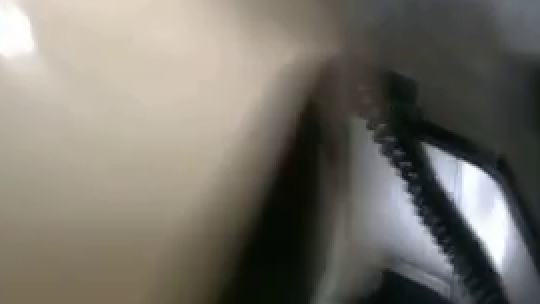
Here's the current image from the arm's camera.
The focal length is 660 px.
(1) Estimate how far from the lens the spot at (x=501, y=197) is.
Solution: 44.9 cm.
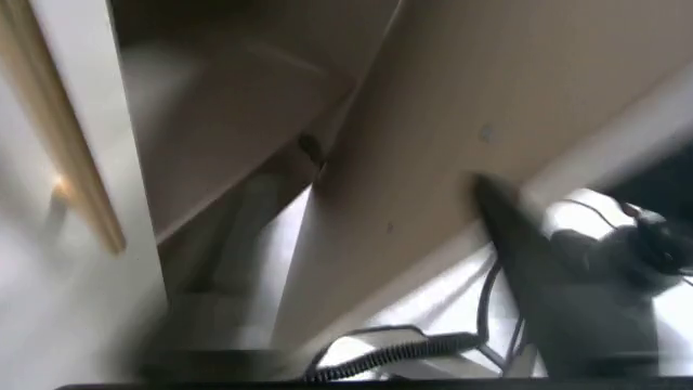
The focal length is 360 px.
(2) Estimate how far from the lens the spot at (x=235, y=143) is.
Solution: 39.3 cm.
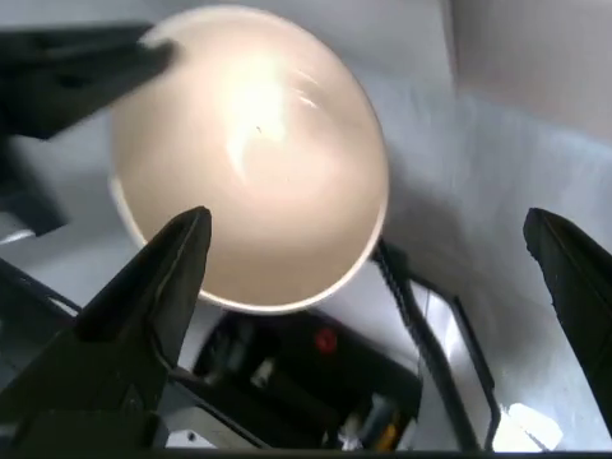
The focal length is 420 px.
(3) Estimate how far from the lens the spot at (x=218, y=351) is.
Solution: 64.3 cm.
